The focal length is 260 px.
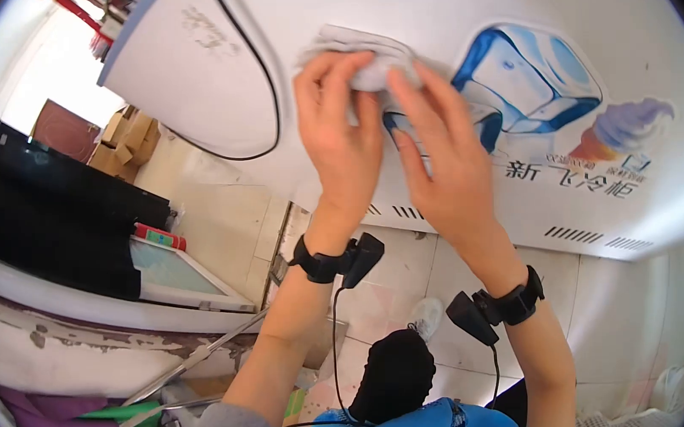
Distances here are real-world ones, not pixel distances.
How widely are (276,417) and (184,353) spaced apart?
1.854ft

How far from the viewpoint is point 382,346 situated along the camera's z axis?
1.226ft

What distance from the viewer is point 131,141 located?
1.87 meters

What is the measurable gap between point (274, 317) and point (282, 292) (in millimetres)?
34

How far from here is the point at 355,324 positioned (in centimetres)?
80.0

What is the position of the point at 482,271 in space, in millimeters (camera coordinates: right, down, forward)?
(128, 52, 208)

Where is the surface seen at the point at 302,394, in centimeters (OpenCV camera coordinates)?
(-14.0, 64.1, 75.6)

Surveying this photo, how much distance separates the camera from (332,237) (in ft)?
0.85

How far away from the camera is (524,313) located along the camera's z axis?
0.19 meters

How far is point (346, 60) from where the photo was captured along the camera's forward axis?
0.593 feet

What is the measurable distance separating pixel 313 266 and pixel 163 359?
0.59 meters

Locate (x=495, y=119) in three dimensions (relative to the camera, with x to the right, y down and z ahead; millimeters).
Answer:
(163, -101, 229)

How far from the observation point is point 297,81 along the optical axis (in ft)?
0.61

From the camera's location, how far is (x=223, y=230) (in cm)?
129.4

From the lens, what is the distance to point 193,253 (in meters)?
1.38
